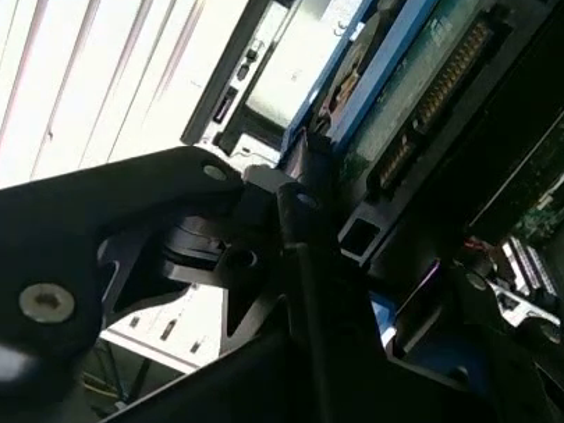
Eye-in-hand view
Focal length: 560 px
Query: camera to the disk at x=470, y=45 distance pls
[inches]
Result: 4.1in
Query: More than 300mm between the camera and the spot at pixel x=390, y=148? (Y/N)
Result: N
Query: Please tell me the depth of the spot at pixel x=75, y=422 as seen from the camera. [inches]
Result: 2.7in
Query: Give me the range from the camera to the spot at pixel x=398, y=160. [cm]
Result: 11.7cm
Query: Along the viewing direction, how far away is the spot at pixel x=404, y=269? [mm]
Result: 125mm
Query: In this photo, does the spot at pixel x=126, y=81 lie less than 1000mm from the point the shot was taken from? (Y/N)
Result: Y
